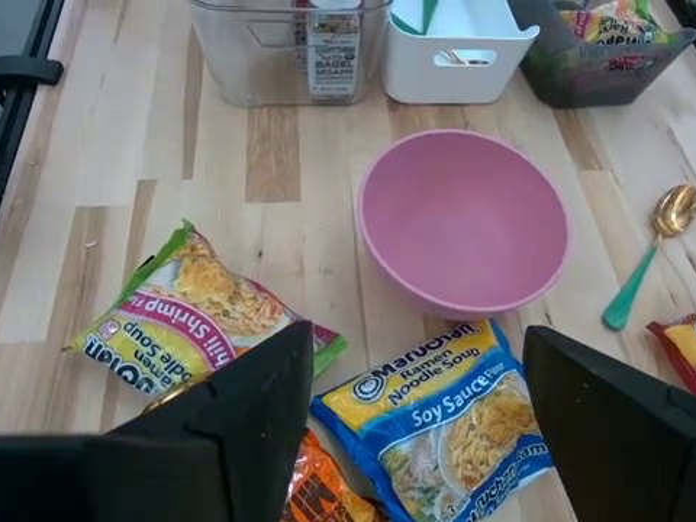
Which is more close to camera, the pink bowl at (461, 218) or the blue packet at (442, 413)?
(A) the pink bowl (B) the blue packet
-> B
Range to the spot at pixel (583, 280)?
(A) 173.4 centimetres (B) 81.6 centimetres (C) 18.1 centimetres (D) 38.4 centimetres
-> D
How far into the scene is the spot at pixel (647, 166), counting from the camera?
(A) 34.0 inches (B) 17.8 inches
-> B
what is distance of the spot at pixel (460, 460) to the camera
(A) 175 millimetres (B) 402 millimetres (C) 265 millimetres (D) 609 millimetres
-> C
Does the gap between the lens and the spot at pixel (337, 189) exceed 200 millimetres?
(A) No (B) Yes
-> B
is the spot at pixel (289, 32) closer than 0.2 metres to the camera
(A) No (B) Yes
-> A
